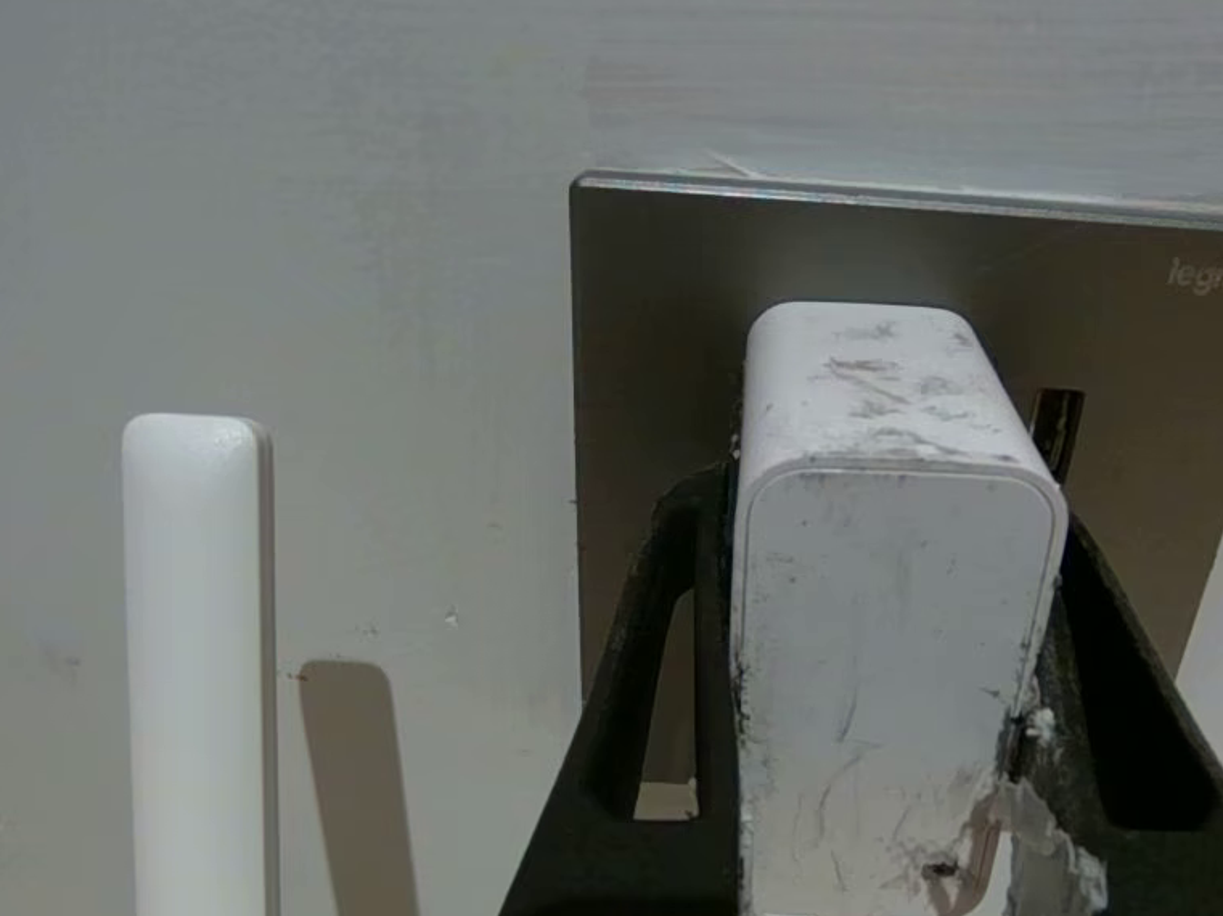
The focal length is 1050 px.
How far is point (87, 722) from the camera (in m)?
0.180
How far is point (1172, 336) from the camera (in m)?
0.139
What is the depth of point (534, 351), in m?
0.148
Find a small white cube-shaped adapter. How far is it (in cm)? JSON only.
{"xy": [899, 513], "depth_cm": 9.7}
